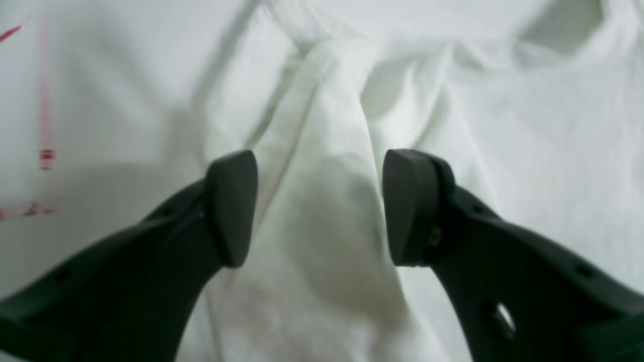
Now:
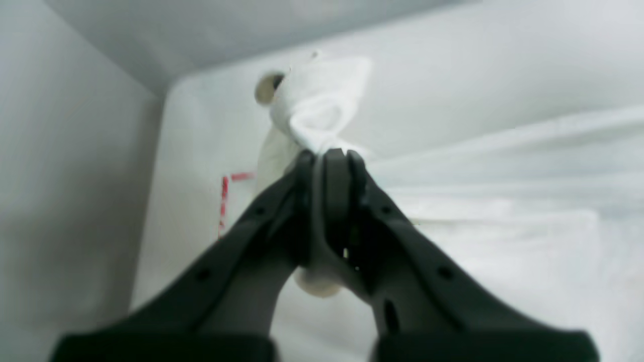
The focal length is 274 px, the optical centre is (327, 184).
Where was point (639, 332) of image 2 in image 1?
[626, 197]
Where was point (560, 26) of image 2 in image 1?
out of view
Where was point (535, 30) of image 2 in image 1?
out of view
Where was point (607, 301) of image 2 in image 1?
[587, 160]
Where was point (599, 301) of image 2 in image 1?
[577, 162]
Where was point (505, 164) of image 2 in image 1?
out of view
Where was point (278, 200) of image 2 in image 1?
on the gripper
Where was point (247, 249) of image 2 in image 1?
on the gripper
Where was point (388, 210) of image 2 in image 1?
on the gripper
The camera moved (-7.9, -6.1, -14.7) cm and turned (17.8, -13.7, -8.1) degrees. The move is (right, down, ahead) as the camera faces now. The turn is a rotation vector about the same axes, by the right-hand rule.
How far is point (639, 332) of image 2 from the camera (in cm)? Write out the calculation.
Same point in image 1: (626, 197)
Lens distortion: too large to triangulate
Depth ≈ 25.7 cm
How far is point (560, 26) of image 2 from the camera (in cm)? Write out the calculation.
Same point in image 1: out of view, so can't triangulate
Depth ≈ 40.2 cm
